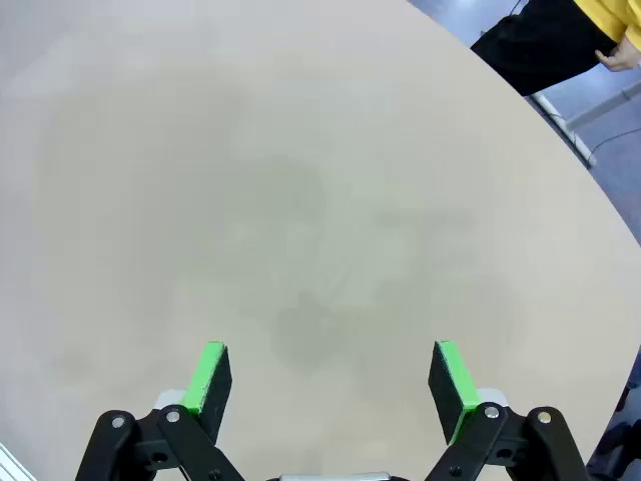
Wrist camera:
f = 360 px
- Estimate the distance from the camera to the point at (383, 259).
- about 27.3 centimetres
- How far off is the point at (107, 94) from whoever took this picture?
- about 25.1 centimetres
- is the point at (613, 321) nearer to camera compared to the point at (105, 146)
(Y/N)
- N
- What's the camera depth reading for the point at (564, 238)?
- about 30.9 centimetres
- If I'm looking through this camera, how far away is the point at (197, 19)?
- about 27.2 centimetres
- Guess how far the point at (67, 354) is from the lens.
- about 22.3 centimetres
